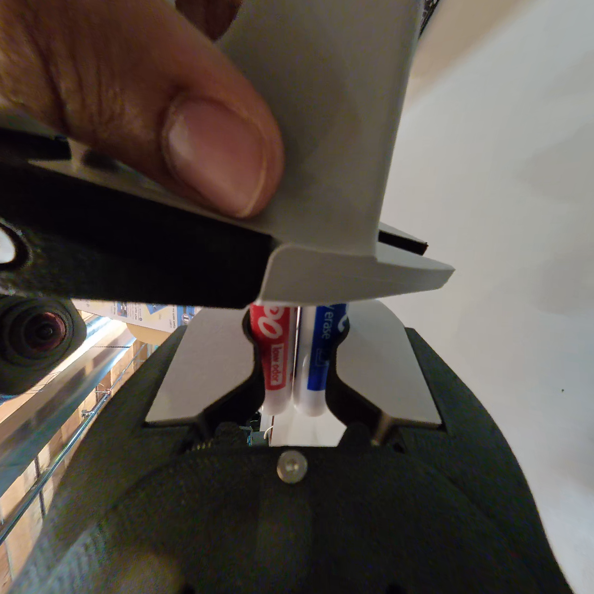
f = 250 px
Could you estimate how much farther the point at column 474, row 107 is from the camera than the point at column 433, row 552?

Approx. 4.7 in.

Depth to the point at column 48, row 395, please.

Approx. 116.3 in.

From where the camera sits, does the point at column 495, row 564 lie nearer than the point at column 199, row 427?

Yes.

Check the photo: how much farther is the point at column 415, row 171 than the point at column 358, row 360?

Approx. 5.0 in.

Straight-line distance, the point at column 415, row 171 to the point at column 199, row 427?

Approx. 9.2 in.

